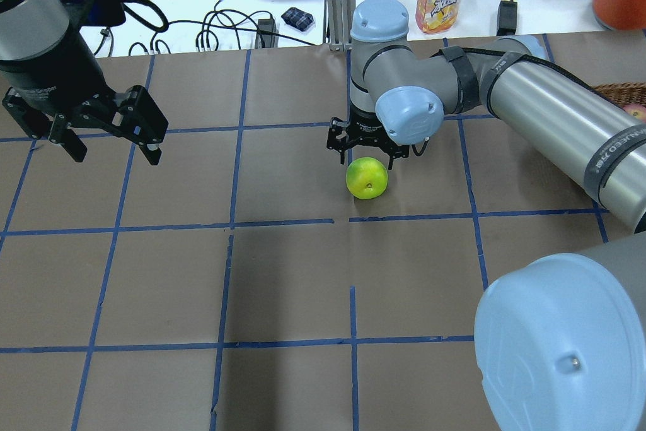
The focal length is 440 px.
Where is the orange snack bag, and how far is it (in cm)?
(432, 16), 114.2 cm
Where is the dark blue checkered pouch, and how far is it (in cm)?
(299, 20), 120.7 cm
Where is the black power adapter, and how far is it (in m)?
(507, 9), 1.177 m
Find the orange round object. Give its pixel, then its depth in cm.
(624, 14), 109.7 cm
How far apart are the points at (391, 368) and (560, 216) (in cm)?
44.4
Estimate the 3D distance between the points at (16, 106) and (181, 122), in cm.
57.9
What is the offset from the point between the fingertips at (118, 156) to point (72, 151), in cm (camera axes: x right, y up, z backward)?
-4.4, 0.3, 1.9
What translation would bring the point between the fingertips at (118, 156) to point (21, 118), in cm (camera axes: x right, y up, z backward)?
-6.5, 2.9, 6.9
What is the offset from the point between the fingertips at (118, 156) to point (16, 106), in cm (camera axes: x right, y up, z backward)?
-6.0, 3.7, 8.3
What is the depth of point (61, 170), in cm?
98.0
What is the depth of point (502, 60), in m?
0.521
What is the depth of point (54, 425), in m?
0.751
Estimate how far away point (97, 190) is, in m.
0.948
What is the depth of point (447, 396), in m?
0.740
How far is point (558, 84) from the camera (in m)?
0.454
